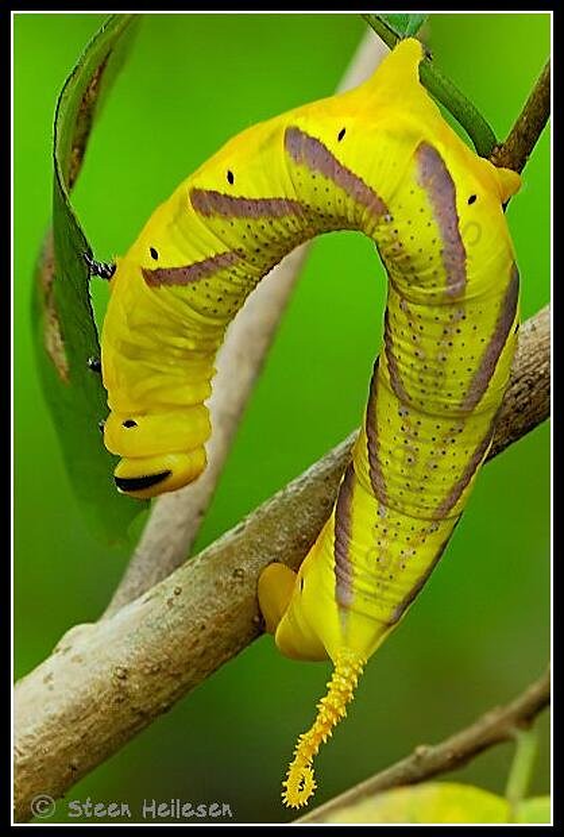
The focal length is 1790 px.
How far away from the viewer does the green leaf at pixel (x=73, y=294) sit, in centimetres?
17.9
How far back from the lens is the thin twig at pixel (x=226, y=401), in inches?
8.0
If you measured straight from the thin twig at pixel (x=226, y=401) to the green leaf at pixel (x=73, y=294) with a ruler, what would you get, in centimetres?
3.1
